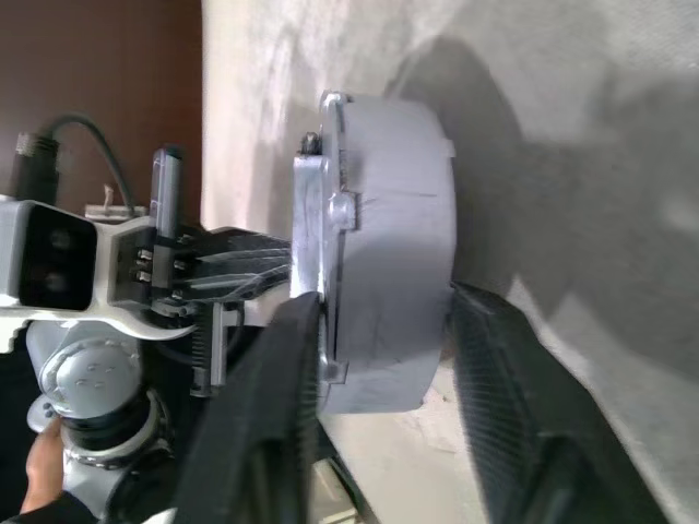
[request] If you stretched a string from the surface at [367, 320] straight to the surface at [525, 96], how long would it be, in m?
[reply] about 0.07 m
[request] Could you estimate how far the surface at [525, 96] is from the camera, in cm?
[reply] about 10 cm
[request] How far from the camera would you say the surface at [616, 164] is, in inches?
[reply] about 3 in
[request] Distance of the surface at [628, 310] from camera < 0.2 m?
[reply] yep
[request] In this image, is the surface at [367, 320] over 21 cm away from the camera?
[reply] nope
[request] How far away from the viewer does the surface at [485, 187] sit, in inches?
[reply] about 5 in
